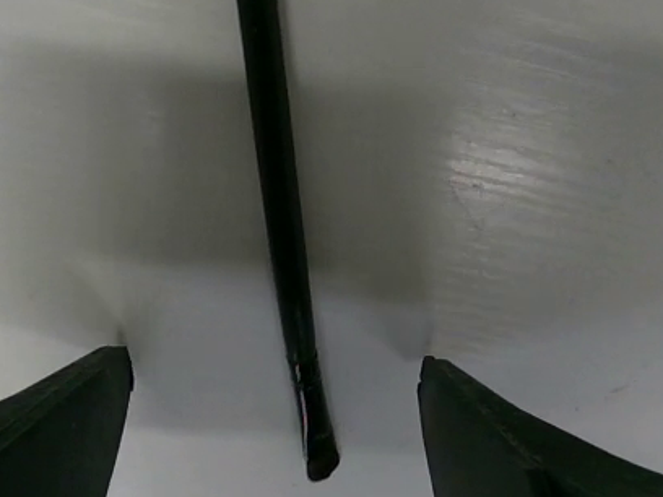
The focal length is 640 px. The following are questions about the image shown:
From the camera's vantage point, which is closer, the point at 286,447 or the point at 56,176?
the point at 56,176

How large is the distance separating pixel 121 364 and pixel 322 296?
1.88 inches

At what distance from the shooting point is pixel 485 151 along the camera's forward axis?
124 mm

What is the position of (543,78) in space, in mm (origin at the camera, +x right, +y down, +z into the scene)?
(37, -30, 116)

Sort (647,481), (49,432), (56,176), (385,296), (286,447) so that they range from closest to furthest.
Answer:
(647,481) < (49,432) < (56,176) < (385,296) < (286,447)

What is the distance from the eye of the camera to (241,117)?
11.6 cm

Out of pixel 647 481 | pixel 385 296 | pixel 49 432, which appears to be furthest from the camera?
pixel 385 296

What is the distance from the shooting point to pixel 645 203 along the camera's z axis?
5.22 inches

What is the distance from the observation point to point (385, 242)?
0.442 feet

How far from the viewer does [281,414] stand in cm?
16.5

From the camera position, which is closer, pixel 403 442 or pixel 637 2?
pixel 637 2

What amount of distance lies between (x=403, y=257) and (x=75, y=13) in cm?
7.7

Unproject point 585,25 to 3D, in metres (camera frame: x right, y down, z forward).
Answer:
(0.042, -0.037, 0.111)

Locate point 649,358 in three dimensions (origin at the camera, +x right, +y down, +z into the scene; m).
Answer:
(0.078, 0.027, 0.160)

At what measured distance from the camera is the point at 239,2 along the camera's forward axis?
0.10m

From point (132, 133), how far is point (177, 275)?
33mm

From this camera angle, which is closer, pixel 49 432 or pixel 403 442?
pixel 49 432

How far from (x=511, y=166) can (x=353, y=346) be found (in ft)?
0.18

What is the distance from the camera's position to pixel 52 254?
0.13 metres

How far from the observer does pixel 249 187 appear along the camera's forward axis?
12.5 cm

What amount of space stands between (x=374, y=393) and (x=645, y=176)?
0.08 metres

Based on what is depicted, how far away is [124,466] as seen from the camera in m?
0.17
